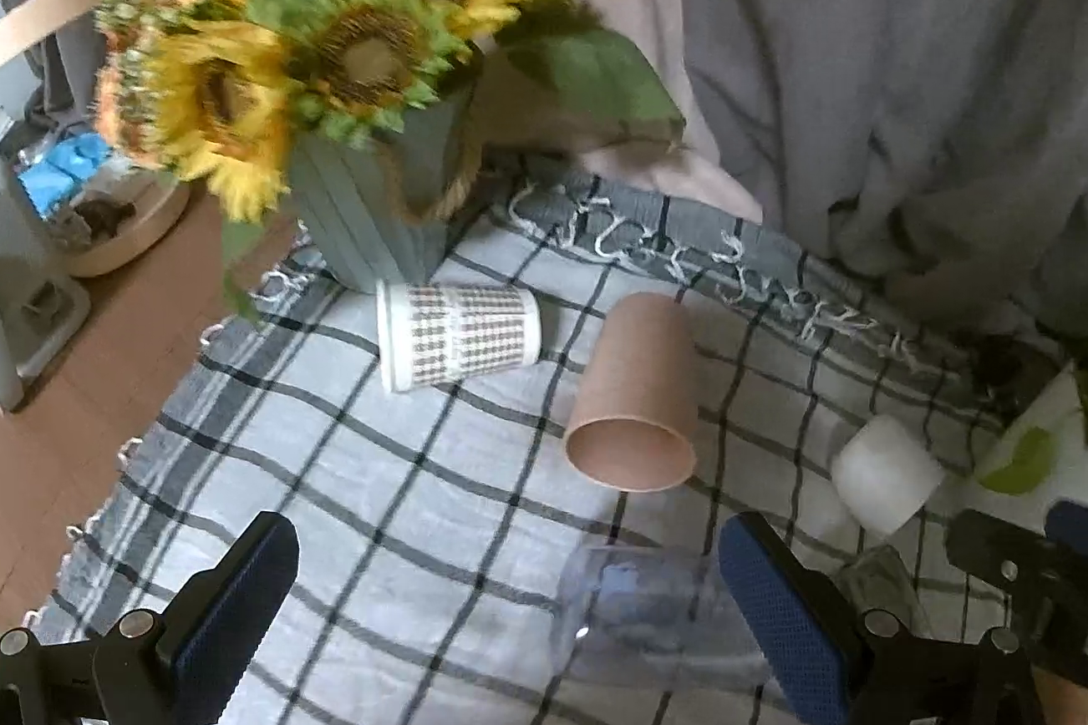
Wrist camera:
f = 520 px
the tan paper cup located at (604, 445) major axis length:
0.120 meters
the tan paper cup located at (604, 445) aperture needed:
0.063 meters
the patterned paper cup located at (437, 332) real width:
0.054 meters
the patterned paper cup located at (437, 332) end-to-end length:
0.096 meters
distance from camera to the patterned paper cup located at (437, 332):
0.288 meters
